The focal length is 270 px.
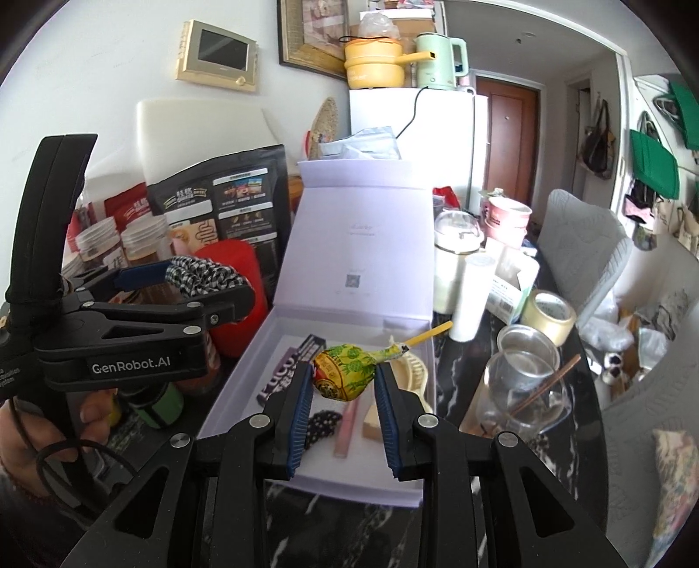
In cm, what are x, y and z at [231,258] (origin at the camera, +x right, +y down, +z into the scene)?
(-14.0, -5.0, 31.3)

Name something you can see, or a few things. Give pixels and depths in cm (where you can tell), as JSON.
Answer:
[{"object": "tape roll", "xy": [552, 315]}, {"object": "tan block", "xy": [371, 422], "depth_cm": 24.6}, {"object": "glass mug", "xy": [520, 393]}, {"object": "yellow-green wrapped lollipop", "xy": [343, 376], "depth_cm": 10.8}, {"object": "steel cup", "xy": [528, 350]}, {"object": "pink tube", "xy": [347, 424], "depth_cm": 27.0}]

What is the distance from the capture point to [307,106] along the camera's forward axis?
2.360ft

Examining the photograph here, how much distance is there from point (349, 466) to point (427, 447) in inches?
8.62

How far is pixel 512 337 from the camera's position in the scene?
0.33 meters

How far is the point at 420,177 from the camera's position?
392 millimetres

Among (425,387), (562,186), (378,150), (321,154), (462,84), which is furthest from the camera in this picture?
(562,186)

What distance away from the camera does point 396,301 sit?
354 millimetres

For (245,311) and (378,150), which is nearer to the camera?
(245,311)

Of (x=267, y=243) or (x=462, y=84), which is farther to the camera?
(x=462, y=84)

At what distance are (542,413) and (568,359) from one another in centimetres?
22.6

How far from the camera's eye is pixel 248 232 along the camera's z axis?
15.48 inches

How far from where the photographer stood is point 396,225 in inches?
15.48

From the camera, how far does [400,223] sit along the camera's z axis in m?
0.39

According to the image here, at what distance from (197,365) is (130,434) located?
0.33 metres

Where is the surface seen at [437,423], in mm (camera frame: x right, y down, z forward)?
(29, 38, 72)

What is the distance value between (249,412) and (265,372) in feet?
0.22

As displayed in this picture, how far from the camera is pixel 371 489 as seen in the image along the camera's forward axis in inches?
7.14
